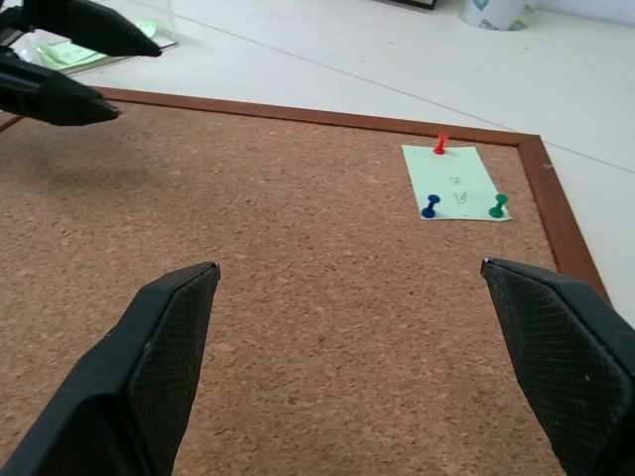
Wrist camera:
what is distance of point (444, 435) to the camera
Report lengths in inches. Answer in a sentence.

Relative to the camera, point (444, 435) sits at a depth of 5.1 in.

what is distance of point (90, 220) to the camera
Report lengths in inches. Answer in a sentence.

Relative to the camera, point (90, 220) sits at a depth of 7.9 in.

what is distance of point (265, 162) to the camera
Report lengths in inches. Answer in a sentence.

Relative to the camera, point (265, 162) sits at a depth of 9.6 in.

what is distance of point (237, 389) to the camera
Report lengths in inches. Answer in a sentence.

Relative to the camera, point (237, 389) sits at a depth of 5.5 in.

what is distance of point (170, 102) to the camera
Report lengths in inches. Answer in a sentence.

Relative to the camera, point (170, 102) sits at a depth of 11.8 in.

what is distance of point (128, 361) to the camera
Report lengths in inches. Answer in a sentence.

Relative to the camera, point (128, 361) sits at a depth of 2.4 in.

